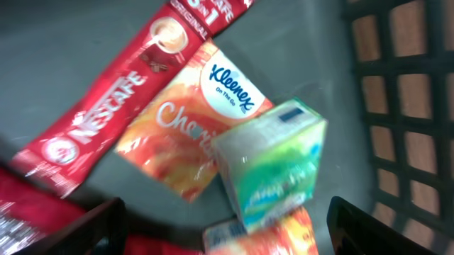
After swapping the positions of the packet seen at (57, 159) and the teal tissue pack in an editor, which side of the teal tissue pack is the packet seen at (57, 159) on, right or left?
right
Sweeping a vertical line from the image's left edge toward its right, would it reach the teal tissue pack before the packet seen at (57, 159)?
no
